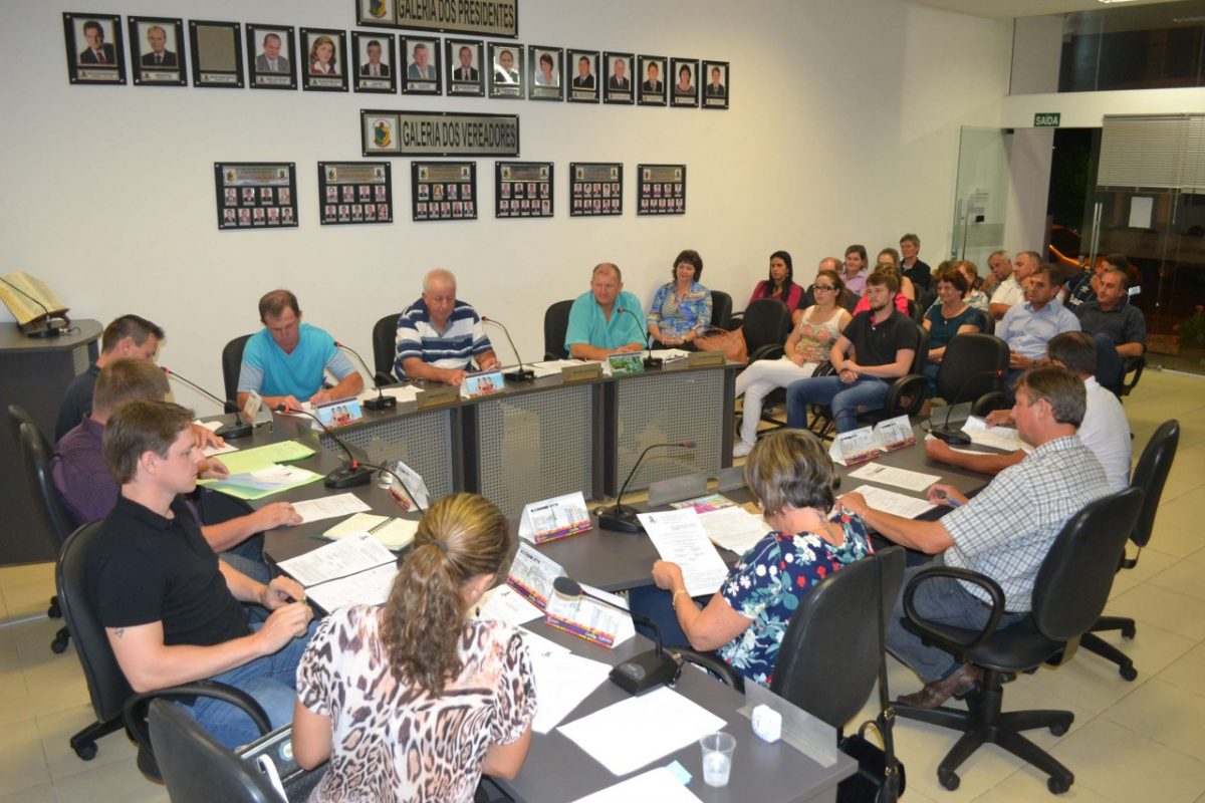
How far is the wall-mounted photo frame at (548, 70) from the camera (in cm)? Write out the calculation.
Edges: (545, 46), (545, 101)
True size ≈ 37.1 cm
Size in pixels = 101 - 46 = 55 px
Focal length ≈ 940 px
Depth = focal length × true size / size in pixels = 940 × 37.1 / 55 = 634.1 cm
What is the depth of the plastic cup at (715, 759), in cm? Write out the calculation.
Edges: (716, 731), (722, 787)
True size ≈ 10.0 cm
Size in pixels = √((722 - 716)² + (787 - 731)²) = 56 px
Depth = focal length × true size / size in pixels = 940 × 10.0 / 56 = 167.9 cm
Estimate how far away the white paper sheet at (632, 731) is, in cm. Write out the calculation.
Edges: (557, 729), (726, 723)
True size ≈ 33.0 cm
Size in pixels = √((726 - 557)² + (729 - 723)²) = 169 px
Depth = focal length × true size / size in pixels = 940 × 33.0 / 169 = 183.6 cm
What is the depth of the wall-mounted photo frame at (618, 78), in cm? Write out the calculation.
Edges: (619, 52), (618, 104)
True size ≈ 37.3 cm
Size in pixels = √((619 - 618)² + (104 - 52)²) = 52 px
Depth = focal length × true size / size in pixels = 940 × 37.3 / 52 = 674.3 cm
